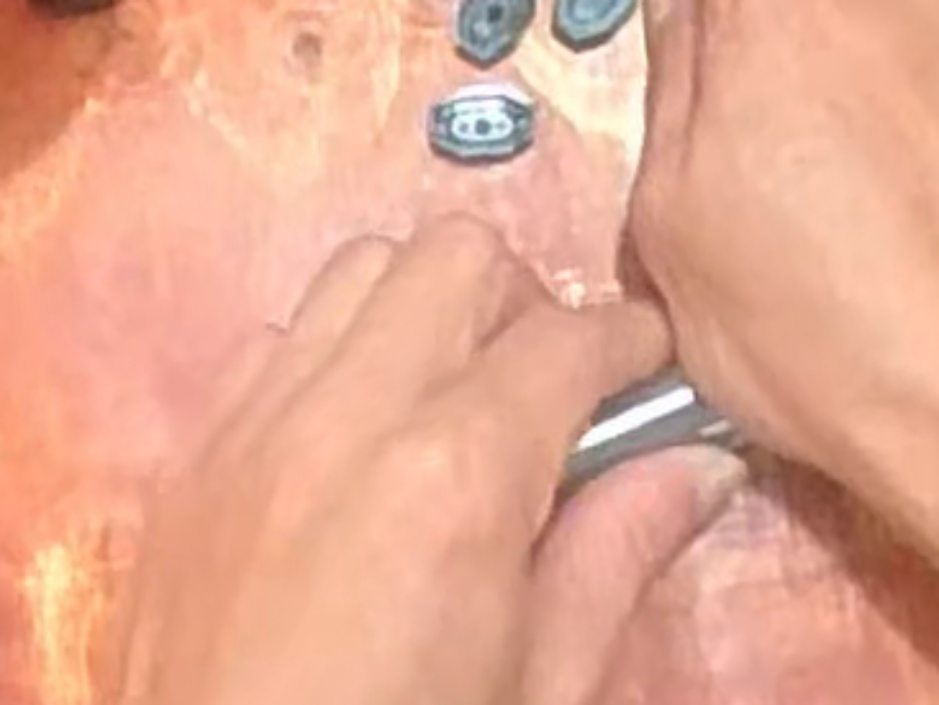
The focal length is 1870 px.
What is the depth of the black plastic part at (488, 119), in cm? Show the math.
Opposite edges: (426, 125), (536, 125)
Actual span ≈ 2.3 cm
Span in pixels = 536 - 426 = 110 px
Depth = focal length * actual span / span in pixels = 1870 * 2.3 / 110 = 39.1 cm
